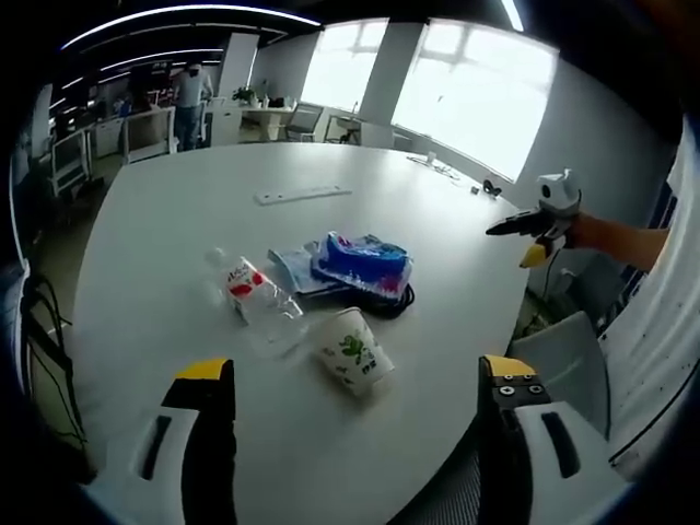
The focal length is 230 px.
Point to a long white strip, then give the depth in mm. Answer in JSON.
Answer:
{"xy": [304, 194], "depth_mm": 584}

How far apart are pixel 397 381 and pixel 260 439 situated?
175 millimetres

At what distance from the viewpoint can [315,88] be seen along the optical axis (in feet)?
11.04

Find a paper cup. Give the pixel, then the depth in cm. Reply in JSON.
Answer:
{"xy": [352, 351], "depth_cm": 21.8}

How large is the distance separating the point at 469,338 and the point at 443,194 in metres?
0.80

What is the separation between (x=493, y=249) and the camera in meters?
0.66

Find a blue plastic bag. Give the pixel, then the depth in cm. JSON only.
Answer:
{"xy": [361, 259], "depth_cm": 34.0}

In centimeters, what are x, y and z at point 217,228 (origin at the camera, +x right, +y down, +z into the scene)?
(-26.8, -6.2, 38.4)

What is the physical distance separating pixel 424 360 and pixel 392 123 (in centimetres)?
304.6

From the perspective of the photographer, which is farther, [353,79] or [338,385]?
[353,79]

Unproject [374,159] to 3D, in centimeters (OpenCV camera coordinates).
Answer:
(9.6, -53.7, 114.4)

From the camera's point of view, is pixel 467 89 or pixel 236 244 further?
pixel 467 89

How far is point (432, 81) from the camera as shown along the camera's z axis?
80.72 inches

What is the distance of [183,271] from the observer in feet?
0.93

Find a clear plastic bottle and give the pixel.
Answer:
(255,298)

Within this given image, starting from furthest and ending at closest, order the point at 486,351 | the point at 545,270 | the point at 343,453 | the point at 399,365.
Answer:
1. the point at 545,270
2. the point at 486,351
3. the point at 399,365
4. the point at 343,453

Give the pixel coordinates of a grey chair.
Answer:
(569,357)

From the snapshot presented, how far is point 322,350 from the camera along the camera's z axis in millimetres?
226

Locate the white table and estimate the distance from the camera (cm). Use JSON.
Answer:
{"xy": [164, 230], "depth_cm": 33.4}

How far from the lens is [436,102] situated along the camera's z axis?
2.14m

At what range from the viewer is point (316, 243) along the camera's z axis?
1.349ft

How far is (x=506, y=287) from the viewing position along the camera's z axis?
1.656ft

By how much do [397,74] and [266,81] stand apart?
400.7 centimetres
